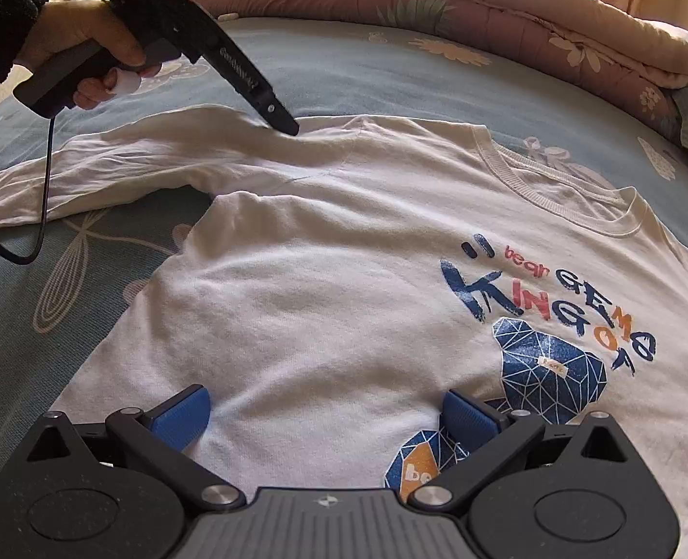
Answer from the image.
Point (474, 435) or the white long-sleeved shirt seen at (340, 289): which one is farther away from the camera? Return JSON. -> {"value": "white long-sleeved shirt seen at (340, 289)"}
Camera-to-point (202, 165) range (cm)? Return JSON. -> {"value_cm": 22.4}
Along the viewing direction, how far away is point (399, 407) (cm)? Return JSON. -> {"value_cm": 14.1}
Find how much deeper point (494, 31) is than point (22, 367) in this image. (Unit: cm) Return JSON. -> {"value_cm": 43.5}
Tell me the distance from the viewpoint to point (106, 439). (Unit: cm) Return JSON. -> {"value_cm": 7.1}
